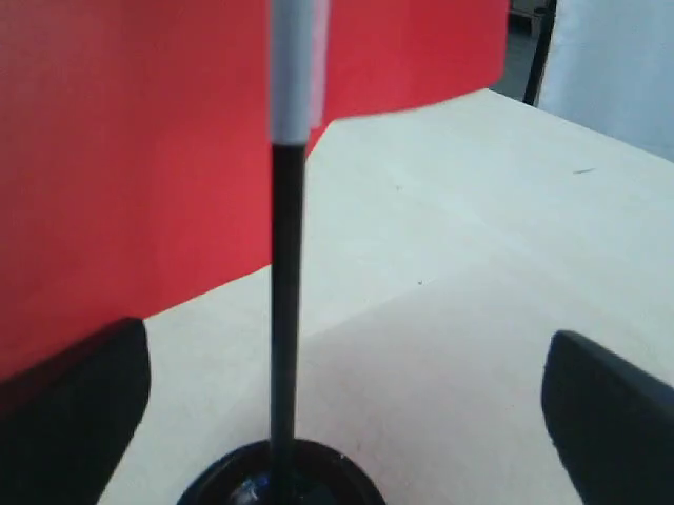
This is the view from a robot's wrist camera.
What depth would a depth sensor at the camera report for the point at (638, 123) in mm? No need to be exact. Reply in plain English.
Close to 810 millimetres.

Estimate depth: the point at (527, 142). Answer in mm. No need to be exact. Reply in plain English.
I'd say 404 millimetres.

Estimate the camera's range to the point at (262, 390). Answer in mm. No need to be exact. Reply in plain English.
199 millimetres from the camera.

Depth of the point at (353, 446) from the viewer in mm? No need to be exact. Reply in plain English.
I'd say 182 millimetres.

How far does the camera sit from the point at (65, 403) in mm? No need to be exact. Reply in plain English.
Depth: 77 millimetres.

